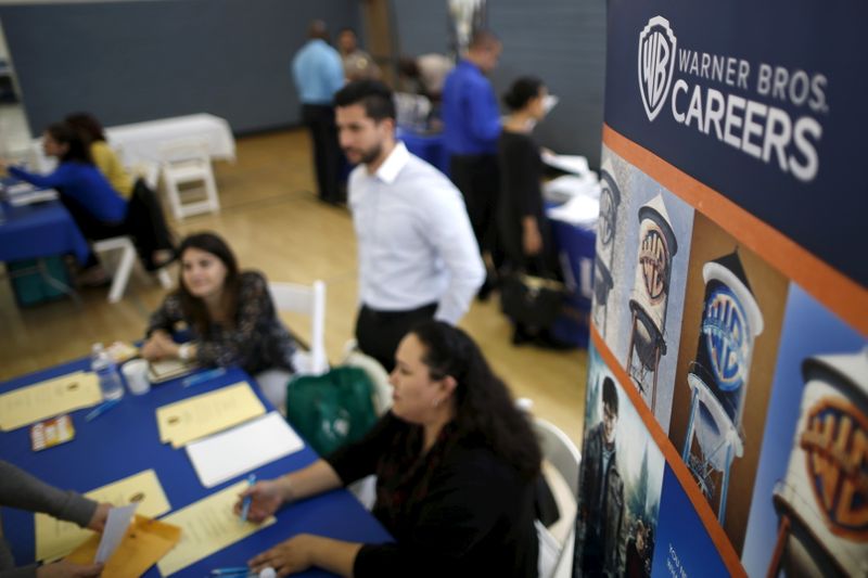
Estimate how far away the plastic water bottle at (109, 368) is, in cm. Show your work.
Opposite edges: (95, 343), (117, 400)
Actual size across the view ≈ 22.0 cm
Size in pixels = √((117 − 95)² + (400 − 343)²) = 61 px
Focal length ≈ 610 px
Distance = focal length × actual size ÷ size in pixels = 610 × 22.0 ÷ 61 = 220.0 cm
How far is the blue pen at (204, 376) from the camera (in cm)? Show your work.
Opposite edges: (182, 384), (226, 369)
Actual size across the view ≈ 17.6 cm
Size in pixels = √((226 − 182)² + (384 − 369)²) = 46 px
Distance = focal length × actual size ÷ size in pixels = 610 × 17.6 ÷ 46 = 233.4 cm
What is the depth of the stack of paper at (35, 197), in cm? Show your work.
Opposite edges: (8, 202), (56, 192)
Actual size across the view ≈ 37.1 cm
Size in pixels = √((56 − 8)² + (202 − 192)²) = 49 px
Distance = focal length × actual size ÷ size in pixels = 610 × 37.1 ÷ 49 = 461.9 cm
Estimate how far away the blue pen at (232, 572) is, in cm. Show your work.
Opposite edges: (210, 572), (249, 572)
Actual size across the view ≈ 9.4 cm
Size in pixels = 249 − 210 = 39 px
Distance = focal length × actual size ÷ size in pixels = 610 × 9.4 ÷ 39 = 147.0 cm
